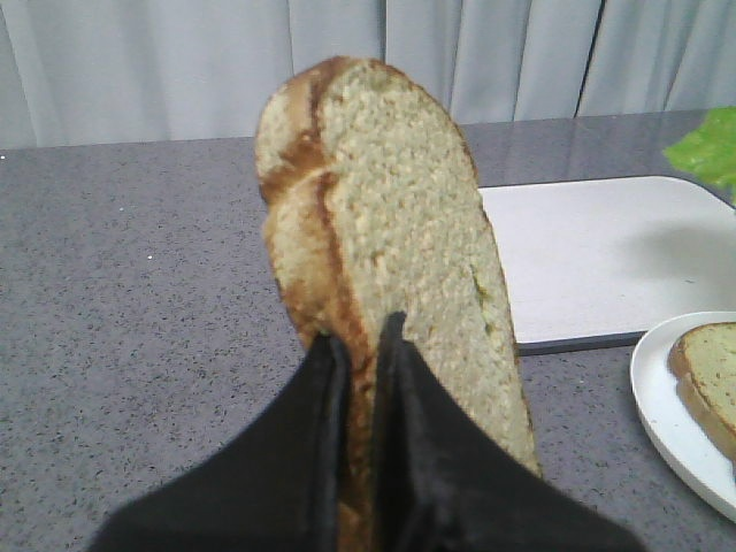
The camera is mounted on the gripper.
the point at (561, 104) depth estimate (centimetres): 79.3
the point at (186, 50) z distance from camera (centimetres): 66.5
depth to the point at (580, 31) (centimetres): 74.0
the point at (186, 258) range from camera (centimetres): 48.7
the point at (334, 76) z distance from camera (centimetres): 13.3
